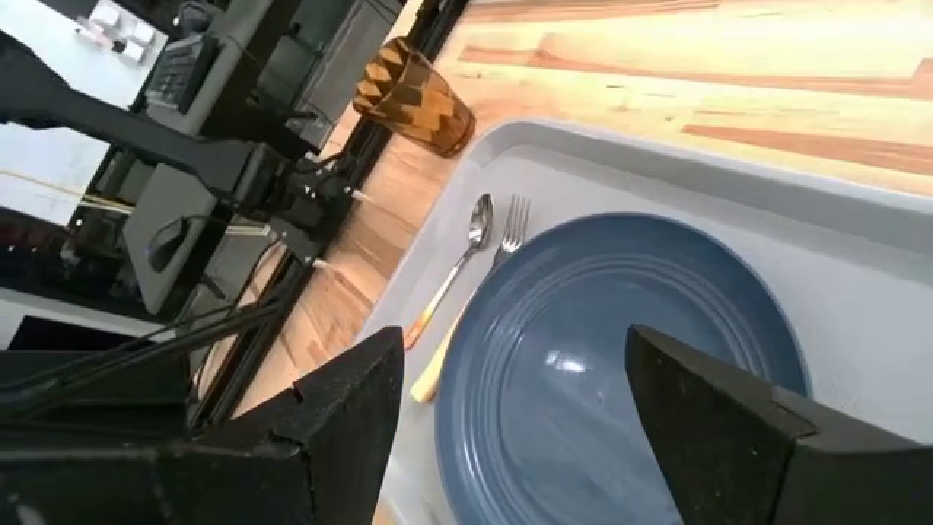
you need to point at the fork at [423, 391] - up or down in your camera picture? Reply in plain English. Nudge it down.
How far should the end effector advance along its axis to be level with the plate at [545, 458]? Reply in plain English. Approximately 0.170 meters.
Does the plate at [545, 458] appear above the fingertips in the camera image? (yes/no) No.
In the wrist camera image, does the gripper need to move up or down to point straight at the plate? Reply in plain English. Shift down.
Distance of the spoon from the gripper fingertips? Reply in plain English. 0.349 meters from the fingertips.
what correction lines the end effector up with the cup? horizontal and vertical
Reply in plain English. Roughly 0.083 meters left and 0.046 meters up.
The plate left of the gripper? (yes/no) no
